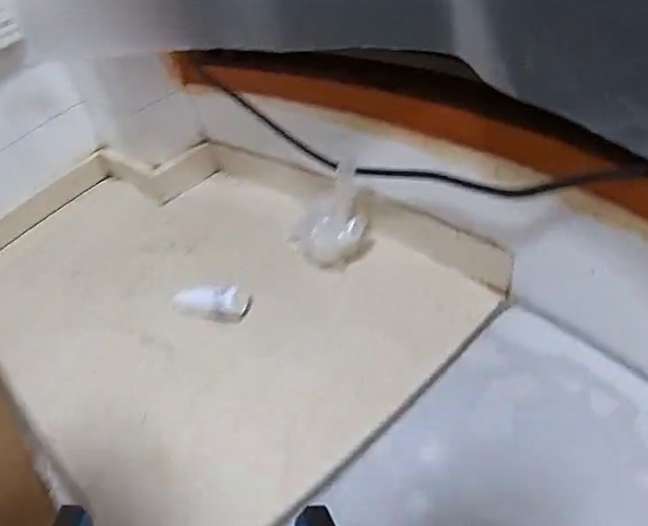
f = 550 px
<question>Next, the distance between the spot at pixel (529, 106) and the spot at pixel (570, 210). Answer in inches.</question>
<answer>About 2.8 inches.</answer>
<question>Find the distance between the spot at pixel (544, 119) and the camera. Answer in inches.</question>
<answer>About 13.1 inches.</answer>
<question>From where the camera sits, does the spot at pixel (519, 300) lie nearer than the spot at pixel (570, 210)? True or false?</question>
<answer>False.</answer>
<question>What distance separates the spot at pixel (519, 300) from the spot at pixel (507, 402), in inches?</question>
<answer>About 4.0 inches.</answer>
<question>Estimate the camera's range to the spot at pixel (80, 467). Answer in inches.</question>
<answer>About 13.9 inches.</answer>
